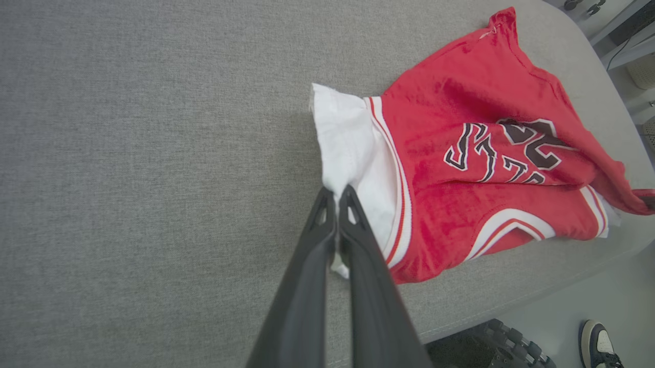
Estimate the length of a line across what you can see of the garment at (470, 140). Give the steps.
Actual size ≈ 20.8 cm
Endpoints: (436, 52), (512, 247)
Apparent size = sqrt((512 - 436)^2 + (247 - 52)^2) = 209 px
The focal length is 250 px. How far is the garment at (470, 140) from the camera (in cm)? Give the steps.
Depth = focal length * actual size / apparent size = 250 * 20.8 / 209 = 24.9 cm
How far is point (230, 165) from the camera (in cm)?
17.5
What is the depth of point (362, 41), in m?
0.242
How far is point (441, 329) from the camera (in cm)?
21.4
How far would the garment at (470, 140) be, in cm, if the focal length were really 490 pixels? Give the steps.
Depth = focal length * actual size / apparent size = 490 * 20.8 / 209 = 48.8 cm
